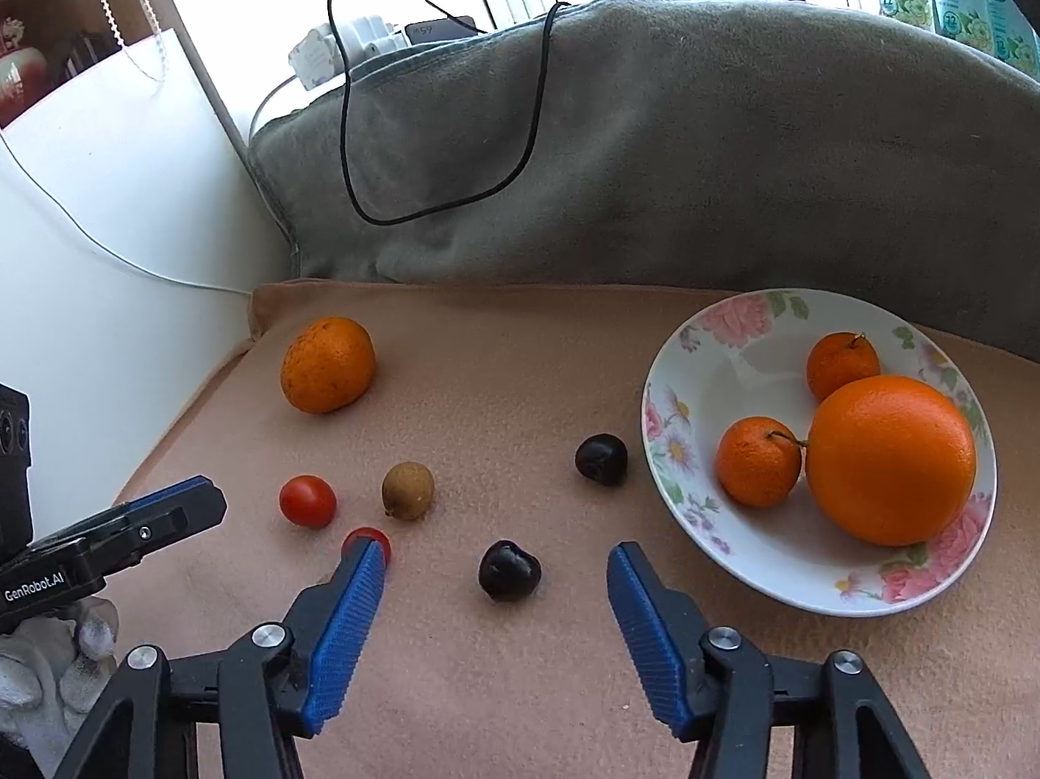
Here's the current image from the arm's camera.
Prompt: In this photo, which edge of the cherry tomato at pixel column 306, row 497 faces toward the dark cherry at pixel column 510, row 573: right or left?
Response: right

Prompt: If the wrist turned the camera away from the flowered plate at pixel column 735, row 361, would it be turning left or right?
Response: left

